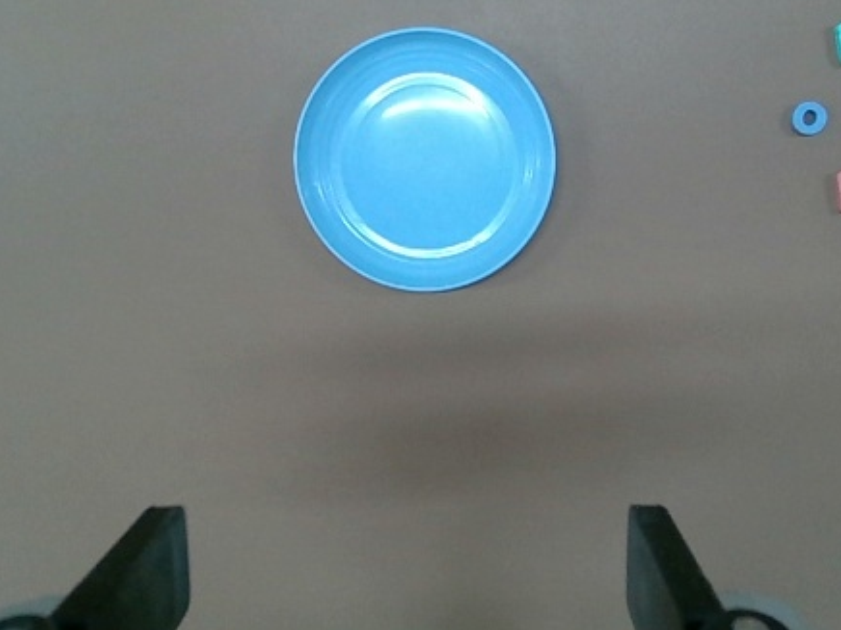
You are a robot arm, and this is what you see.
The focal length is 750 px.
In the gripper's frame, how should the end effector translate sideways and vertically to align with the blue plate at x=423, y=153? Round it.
left: 1 inch, up: 4 inches
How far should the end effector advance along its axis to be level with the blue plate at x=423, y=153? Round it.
about 17 inches
